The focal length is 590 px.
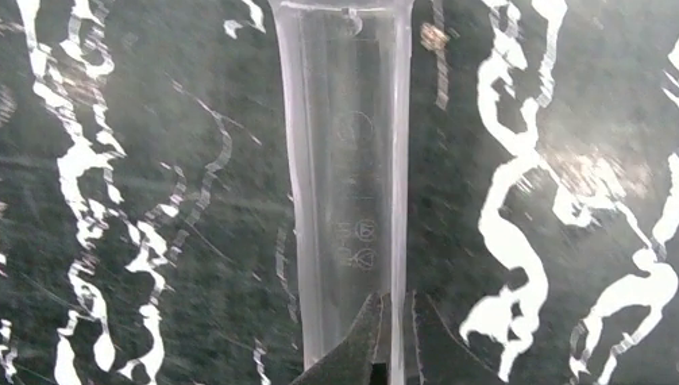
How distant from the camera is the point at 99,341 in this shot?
0.219 m

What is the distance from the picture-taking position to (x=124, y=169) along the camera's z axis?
0.635ft

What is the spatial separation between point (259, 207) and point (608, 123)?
10.8cm

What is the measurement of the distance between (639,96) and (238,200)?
4.86 inches

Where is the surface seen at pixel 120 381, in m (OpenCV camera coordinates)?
(-0.081, 0.071, 0.224)

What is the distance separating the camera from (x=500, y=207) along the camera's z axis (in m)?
0.174

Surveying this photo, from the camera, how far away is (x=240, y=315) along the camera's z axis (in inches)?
8.05

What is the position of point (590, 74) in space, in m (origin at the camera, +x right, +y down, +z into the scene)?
(0.070, -0.033, 0.157)

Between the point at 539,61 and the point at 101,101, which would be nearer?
the point at 539,61

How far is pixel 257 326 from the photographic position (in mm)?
205

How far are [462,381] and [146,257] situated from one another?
145 millimetres

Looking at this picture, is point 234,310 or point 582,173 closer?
point 582,173

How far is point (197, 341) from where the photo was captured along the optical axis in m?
0.211

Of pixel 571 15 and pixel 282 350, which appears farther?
pixel 282 350

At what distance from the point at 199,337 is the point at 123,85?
0.288ft

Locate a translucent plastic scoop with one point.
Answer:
[344, 103]

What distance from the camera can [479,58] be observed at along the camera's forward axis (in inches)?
6.38

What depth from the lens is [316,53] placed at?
0.164 meters
